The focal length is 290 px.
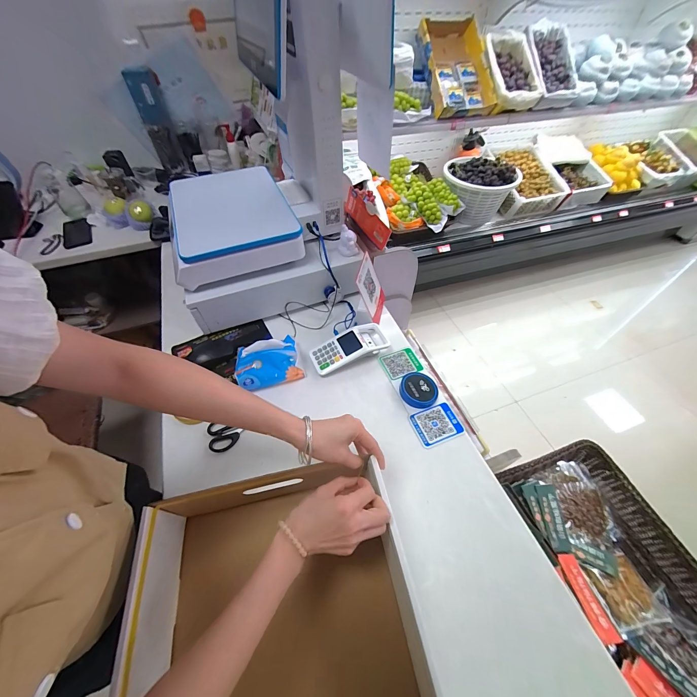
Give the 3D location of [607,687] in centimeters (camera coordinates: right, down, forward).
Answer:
(31.3, 40.9, 35.5)

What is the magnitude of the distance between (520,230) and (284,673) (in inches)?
71.51

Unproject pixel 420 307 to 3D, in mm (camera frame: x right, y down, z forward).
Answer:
(434, -247, 1777)

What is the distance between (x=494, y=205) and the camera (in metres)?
1.46

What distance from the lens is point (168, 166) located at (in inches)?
41.14

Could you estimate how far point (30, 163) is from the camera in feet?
2.79

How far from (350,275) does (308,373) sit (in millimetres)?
268

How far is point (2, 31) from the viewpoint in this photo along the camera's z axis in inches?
28.33

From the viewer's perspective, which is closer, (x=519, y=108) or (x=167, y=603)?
(x=167, y=603)

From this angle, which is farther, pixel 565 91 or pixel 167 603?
pixel 565 91

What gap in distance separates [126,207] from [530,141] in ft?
6.42

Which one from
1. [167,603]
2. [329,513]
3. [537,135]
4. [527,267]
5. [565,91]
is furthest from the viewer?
[527,267]

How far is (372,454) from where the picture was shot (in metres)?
0.43

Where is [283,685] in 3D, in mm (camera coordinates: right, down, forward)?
(-89, 460, 401)

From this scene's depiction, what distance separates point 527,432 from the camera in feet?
4.37

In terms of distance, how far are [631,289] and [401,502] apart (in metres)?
2.23

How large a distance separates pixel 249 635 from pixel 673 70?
213.9cm

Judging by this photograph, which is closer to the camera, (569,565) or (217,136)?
(569,565)

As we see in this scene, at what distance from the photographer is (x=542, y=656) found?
374 millimetres

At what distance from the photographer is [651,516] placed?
55.9 centimetres

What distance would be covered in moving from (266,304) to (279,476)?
15.80 inches

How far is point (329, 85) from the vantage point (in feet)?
1.65

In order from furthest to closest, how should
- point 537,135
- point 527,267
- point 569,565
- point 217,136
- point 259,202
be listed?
point 527,267 → point 537,135 → point 217,136 → point 259,202 → point 569,565
